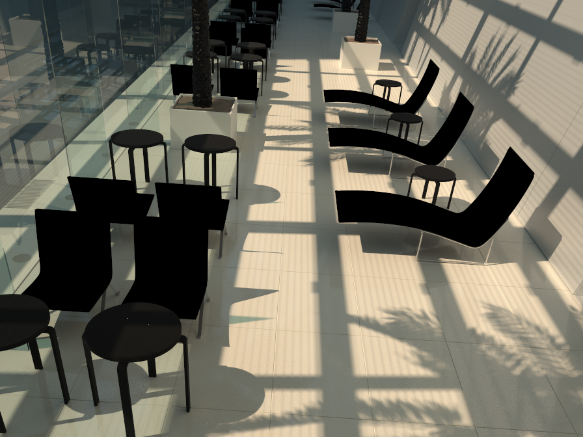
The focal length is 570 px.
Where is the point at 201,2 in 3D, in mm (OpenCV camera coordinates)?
(-1366, -3186, 9280)

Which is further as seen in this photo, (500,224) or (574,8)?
(574,8)

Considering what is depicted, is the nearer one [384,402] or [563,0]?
[384,402]

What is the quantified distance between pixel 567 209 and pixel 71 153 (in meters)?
6.02

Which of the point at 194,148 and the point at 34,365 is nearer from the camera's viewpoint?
the point at 34,365

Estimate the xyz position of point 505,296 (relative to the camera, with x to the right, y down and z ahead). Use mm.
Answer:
(2345, 851, 6235)

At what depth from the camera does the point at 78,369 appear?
465cm

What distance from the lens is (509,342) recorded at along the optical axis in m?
5.45

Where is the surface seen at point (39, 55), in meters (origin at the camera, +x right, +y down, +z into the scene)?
(-2.64, -1.68, 6.30)

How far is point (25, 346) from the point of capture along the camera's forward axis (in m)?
4.80

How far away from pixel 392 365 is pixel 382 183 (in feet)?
14.5

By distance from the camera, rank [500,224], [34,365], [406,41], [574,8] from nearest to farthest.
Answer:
[34,365] < [500,224] < [574,8] < [406,41]

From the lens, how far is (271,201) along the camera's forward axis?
8109 millimetres

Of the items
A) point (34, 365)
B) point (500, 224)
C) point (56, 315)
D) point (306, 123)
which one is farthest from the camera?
point (306, 123)

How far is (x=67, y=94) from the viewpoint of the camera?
678cm

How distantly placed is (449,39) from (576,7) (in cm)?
573

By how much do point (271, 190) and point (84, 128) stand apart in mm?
2729

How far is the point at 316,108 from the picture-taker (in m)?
12.7

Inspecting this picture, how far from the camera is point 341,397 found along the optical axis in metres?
4.57

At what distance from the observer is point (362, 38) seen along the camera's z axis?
1660 cm

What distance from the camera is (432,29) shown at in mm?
15941

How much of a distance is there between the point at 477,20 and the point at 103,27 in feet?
25.3

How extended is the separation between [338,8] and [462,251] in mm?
19664
